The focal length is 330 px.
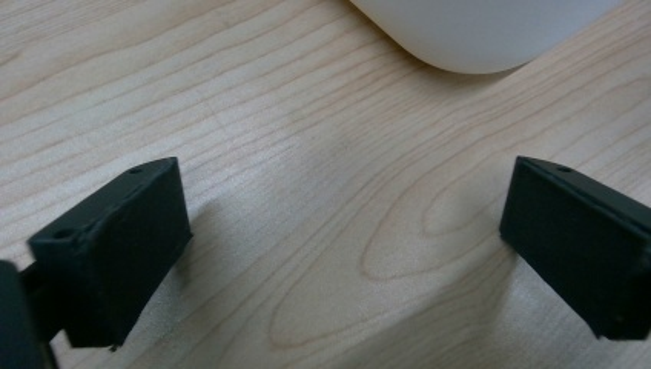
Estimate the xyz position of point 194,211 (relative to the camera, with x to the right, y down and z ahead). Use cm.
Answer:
(-3.9, 0.8, 9.9)

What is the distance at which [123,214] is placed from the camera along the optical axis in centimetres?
6.3

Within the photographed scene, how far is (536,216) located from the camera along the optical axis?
0.247ft

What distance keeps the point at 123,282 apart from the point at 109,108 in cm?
7.4

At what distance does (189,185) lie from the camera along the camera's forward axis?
10.2 centimetres

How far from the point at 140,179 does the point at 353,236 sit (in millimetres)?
57

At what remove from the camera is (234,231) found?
9.7cm

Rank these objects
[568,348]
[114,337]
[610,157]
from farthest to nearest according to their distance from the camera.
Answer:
[610,157] > [568,348] > [114,337]

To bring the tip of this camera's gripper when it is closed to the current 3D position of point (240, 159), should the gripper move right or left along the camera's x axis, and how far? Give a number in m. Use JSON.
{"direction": "left", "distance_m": 0.032}

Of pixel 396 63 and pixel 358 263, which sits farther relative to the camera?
pixel 396 63

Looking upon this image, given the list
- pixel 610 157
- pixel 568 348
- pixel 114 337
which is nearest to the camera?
pixel 114 337

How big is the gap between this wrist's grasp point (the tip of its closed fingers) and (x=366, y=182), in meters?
0.01

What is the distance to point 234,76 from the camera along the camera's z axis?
0.384 feet

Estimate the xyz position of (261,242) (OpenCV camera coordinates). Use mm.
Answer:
(-18, 17, 96)

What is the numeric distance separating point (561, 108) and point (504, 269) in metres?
0.06

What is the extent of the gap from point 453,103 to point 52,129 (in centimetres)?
13.3

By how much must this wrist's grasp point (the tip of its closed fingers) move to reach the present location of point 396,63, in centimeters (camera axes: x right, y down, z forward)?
(2.1, -3.9, 1.2)

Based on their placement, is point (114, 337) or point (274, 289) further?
point (274, 289)

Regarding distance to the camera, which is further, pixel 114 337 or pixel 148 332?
pixel 148 332

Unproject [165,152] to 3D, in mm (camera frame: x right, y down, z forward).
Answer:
(-51, -10, 106)

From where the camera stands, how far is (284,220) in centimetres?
9.9

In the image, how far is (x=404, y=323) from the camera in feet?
0.29

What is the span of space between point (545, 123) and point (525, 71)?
0.02 m

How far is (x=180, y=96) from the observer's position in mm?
114

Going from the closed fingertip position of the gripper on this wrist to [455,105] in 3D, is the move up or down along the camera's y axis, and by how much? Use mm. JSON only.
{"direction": "up", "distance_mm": 23}

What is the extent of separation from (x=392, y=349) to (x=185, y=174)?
3.08 inches

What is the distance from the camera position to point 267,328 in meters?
0.09
